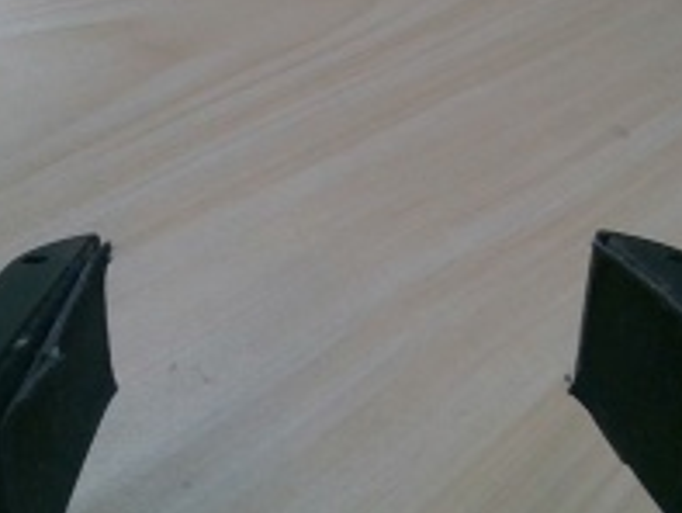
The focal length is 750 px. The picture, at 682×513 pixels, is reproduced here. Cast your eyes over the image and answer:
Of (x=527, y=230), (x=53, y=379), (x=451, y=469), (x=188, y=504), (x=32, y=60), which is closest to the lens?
(x=53, y=379)

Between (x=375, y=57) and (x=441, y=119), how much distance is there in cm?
3.0

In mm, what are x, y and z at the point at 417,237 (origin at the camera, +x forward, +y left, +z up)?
(203, -20, 5)

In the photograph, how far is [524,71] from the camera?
26.3cm

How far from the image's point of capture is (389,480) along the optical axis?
162 mm

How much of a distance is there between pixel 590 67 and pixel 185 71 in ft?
0.494

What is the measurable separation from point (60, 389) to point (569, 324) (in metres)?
0.153

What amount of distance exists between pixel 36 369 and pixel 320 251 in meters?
0.119

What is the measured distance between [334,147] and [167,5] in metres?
0.069

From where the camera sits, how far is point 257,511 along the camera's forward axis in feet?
0.488

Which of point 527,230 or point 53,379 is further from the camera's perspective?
point 527,230

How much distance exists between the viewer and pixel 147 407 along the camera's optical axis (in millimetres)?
153

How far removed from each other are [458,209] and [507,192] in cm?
1.9

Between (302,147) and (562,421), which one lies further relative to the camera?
(302,147)

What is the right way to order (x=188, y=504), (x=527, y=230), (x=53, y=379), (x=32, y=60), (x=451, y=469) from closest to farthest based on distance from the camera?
(x=53, y=379), (x=188, y=504), (x=451, y=469), (x=32, y=60), (x=527, y=230)

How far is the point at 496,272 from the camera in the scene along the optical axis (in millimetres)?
206

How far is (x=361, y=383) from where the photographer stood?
0.568ft

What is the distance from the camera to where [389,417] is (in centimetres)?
17.0

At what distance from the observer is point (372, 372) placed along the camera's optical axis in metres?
0.175

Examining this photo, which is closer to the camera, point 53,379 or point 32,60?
point 53,379

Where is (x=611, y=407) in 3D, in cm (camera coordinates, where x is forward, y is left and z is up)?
(9.8, -3.4, -1.9)

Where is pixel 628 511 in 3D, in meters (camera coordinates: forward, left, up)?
(0.178, -0.065, -0.058)

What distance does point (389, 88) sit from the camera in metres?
0.235
